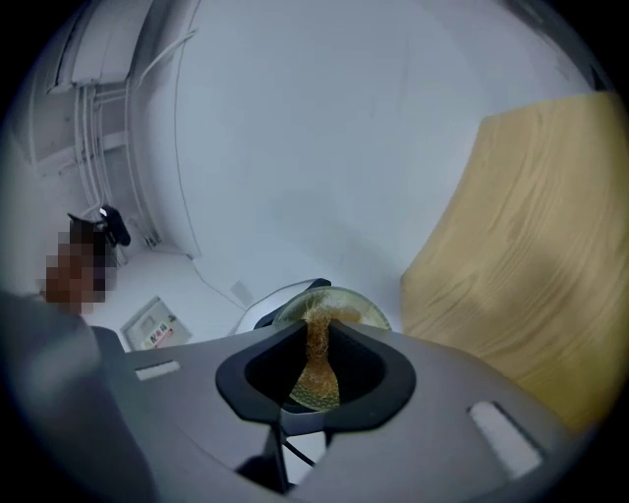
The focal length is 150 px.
nearer the camera, the spot at pixel column 283, row 183 or the spot at pixel column 216, row 189:
The spot at pixel column 283, row 183
more distant of the spot at pixel column 329, row 184 / the spot at pixel column 397, row 161:
The spot at pixel column 329, row 184
the spot at pixel column 201, row 333 depth estimate:
791 mm
more distant: the spot at pixel column 442, row 249 or the spot at pixel column 396, row 203:
The spot at pixel column 396, row 203
